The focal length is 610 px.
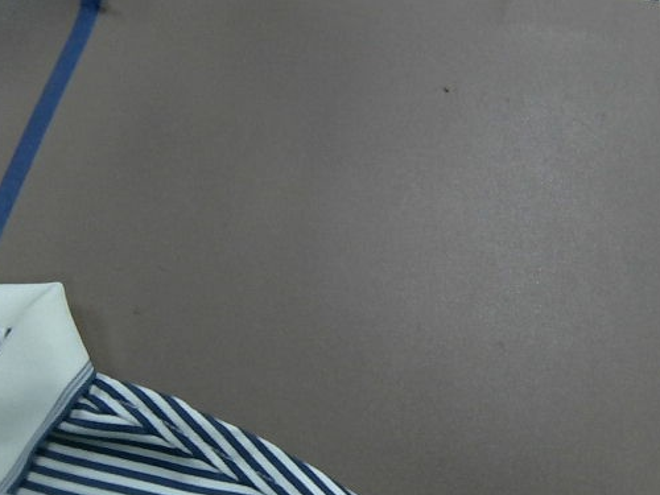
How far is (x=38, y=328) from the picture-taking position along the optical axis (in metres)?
0.24

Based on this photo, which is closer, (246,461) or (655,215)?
(246,461)

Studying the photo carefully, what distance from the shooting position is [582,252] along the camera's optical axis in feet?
0.86

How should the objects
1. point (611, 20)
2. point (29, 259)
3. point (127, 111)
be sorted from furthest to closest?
point (611, 20)
point (127, 111)
point (29, 259)

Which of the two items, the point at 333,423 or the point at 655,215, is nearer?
the point at 333,423

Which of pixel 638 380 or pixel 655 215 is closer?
pixel 638 380

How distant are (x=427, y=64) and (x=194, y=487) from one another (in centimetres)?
22.0

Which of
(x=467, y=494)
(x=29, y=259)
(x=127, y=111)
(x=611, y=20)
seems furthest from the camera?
(x=611, y=20)

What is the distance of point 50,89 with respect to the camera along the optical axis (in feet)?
0.97

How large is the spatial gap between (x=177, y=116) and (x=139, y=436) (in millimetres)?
146

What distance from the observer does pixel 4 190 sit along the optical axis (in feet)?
0.90

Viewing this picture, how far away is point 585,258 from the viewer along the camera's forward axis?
262mm

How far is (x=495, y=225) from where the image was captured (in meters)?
0.27

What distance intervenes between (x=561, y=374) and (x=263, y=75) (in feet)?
0.63

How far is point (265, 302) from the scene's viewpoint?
25.4cm

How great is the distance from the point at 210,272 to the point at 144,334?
3.7 cm

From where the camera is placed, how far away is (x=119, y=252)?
0.862 feet

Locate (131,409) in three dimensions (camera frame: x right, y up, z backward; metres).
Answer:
(-0.075, -0.062, -0.231)

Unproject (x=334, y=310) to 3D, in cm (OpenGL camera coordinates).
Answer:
(0.2, -2.6, -25.2)

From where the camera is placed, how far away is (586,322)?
251mm

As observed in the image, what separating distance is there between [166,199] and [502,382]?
163 millimetres

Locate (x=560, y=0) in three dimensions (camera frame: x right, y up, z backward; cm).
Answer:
(12.0, 12.9, -32.2)

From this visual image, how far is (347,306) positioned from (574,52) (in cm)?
17.8
